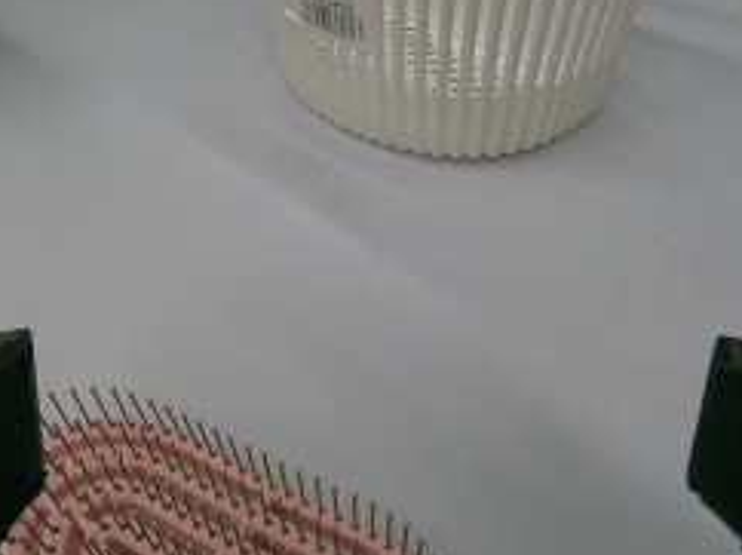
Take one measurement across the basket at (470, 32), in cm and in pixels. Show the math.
Physical size: about 13.3 cm
Opposite edges: (277, 45), (620, 45)
Apparent size = 620 - 277 = 343 px
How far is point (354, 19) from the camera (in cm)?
23.3
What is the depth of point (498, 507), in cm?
17.0
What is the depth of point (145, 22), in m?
0.373
